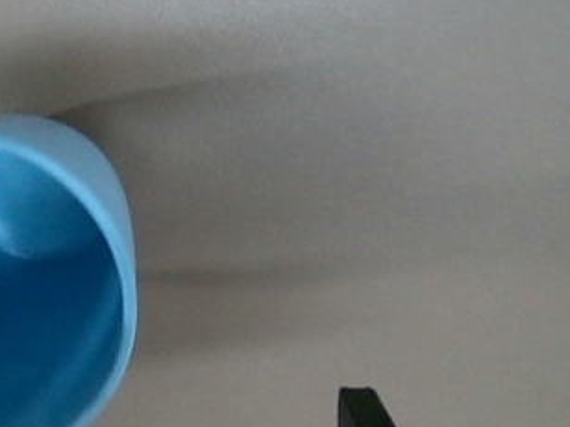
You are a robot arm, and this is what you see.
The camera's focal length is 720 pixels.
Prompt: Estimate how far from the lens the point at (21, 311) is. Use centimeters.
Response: 22.9

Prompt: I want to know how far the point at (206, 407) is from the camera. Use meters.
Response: 0.281

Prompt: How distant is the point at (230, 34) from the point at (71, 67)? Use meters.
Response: 0.057

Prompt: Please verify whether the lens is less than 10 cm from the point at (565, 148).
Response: No

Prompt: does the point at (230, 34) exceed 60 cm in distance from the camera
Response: No

